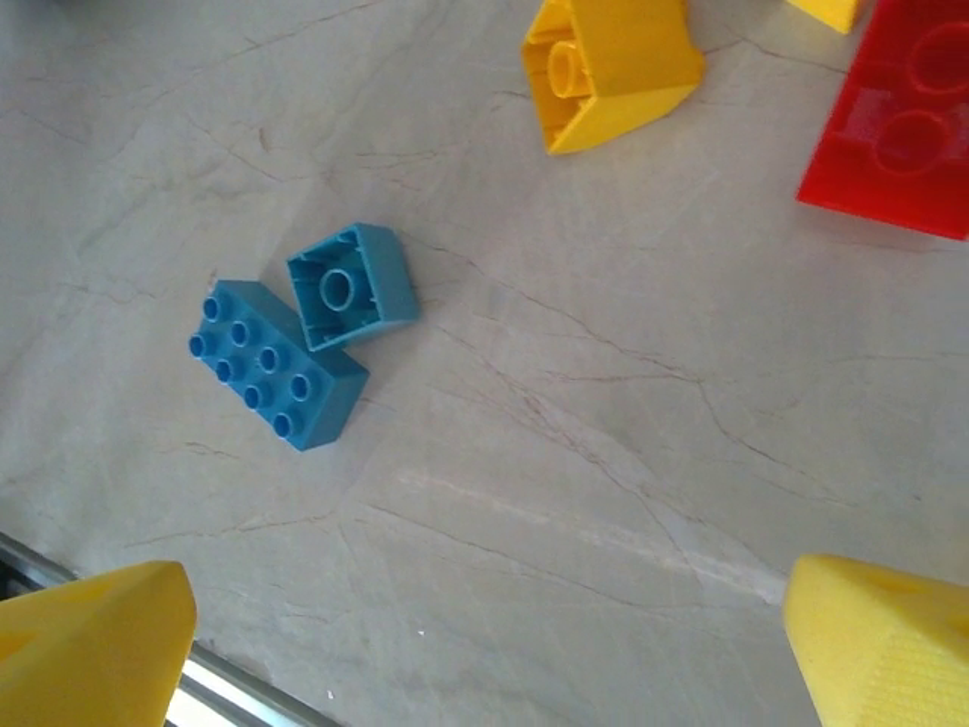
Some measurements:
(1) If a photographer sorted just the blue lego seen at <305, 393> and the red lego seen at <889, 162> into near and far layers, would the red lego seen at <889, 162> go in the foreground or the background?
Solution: the foreground
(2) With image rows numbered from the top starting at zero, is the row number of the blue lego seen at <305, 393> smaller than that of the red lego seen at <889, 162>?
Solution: no
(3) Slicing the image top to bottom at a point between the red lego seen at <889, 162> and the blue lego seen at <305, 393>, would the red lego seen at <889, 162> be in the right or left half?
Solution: right
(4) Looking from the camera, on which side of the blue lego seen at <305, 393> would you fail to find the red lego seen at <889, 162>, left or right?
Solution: left
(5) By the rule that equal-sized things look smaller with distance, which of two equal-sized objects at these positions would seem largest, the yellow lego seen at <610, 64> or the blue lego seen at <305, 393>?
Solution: the yellow lego
